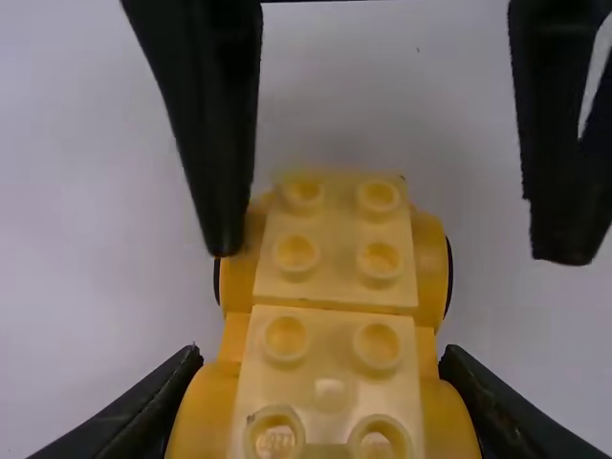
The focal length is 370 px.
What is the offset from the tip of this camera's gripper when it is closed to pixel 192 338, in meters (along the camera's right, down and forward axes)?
(-0.036, -0.004, 0.015)

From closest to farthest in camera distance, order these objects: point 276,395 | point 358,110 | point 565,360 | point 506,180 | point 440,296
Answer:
point 276,395, point 440,296, point 565,360, point 506,180, point 358,110

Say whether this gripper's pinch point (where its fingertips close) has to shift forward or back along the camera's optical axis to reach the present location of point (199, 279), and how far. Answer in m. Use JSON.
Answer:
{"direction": "forward", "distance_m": 0.026}

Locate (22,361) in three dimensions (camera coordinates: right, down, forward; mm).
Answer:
(-83, 36, 105)

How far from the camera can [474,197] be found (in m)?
0.143

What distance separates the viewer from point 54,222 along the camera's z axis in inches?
5.27

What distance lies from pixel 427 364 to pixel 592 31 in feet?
0.293

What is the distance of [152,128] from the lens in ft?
0.542

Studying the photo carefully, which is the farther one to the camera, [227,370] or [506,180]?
[506,180]

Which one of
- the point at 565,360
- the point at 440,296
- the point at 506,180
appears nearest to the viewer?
the point at 440,296

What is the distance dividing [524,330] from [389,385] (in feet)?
0.231

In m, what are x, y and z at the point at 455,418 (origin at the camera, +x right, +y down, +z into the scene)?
(0.024, 0.031, 0.062)

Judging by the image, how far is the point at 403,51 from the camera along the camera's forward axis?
20.7 centimetres

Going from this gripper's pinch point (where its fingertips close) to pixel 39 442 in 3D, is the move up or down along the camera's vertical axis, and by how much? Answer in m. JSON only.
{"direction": "down", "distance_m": 0.018}

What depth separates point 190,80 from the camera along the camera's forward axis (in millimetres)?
64

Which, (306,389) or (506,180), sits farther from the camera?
(506,180)

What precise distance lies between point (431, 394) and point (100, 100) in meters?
0.189

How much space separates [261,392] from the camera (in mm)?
61

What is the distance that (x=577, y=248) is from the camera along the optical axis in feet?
0.233

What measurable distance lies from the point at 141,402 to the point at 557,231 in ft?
0.281

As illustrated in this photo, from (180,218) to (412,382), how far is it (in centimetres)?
10.2

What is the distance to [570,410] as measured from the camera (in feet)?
0.325

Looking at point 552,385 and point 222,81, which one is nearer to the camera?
point 222,81

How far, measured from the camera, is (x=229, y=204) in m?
0.075

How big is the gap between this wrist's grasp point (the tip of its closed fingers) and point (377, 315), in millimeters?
32

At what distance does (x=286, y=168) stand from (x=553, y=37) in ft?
0.311

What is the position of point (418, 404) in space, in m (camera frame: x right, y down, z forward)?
(0.017, 0.029, 0.062)
